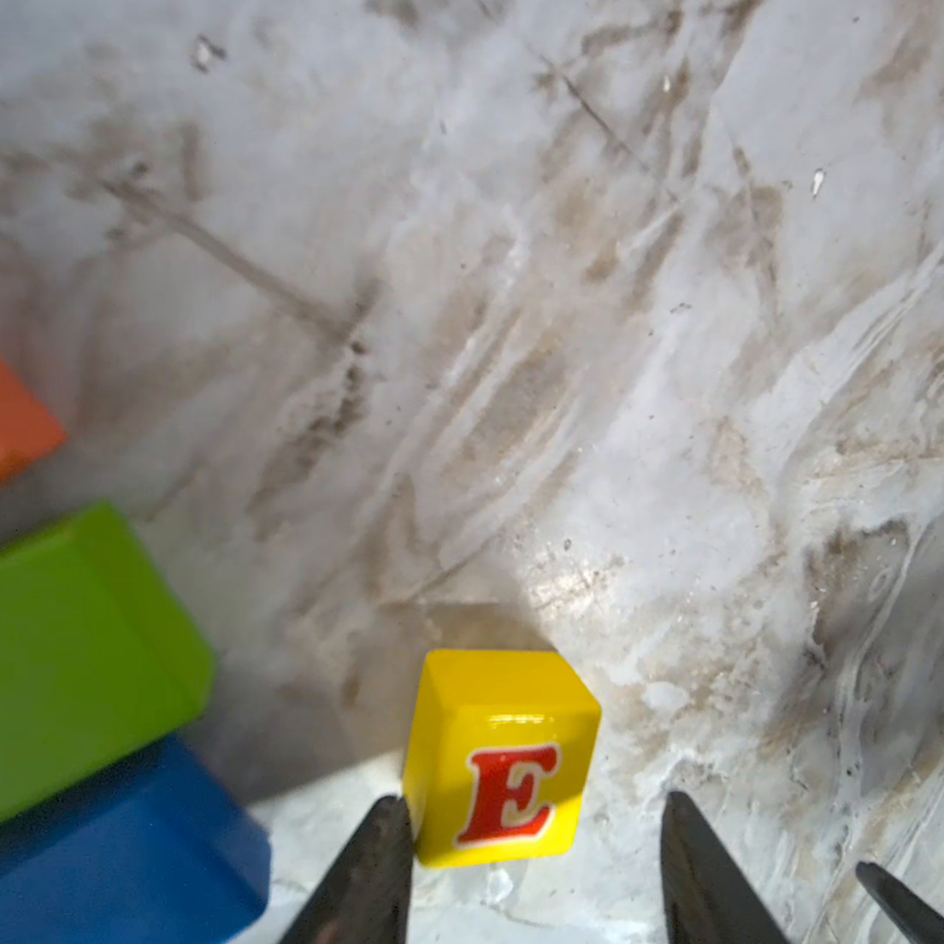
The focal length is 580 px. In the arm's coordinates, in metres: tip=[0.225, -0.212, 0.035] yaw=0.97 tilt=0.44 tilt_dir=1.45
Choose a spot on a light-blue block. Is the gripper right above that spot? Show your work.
Light-blue block: pixel (118, 877)
Going straight down, the gripper lands at: (531, 808)
Offset right in the picture ≈ -0.060 m
Offset up in the picture ≈ 0.004 m
Picture right, in the arm's axes = (cos(yaw), sin(yaw)) = (cos(0.97), sin(0.97)) = (0.565, 0.825)
Picture up, in the arm's axes = (-sin(yaw), cos(yaw)) = (-0.825, 0.565)
Move = offset right · picture right + offset up · picture up = -0.060 · (0.565, 0.825) + 0.004 · (-0.825, 0.565) = (-0.037, -0.047) m
New position = tip + move = (0.225, -0.212) + (-0.037, -0.047) = (0.188, -0.259) m
Distance to move = √((-0.037)² + (-0.047)²) = 0.060 m
Lined up (within 0.02 m)? 0.060 ≥ 0.02, so no
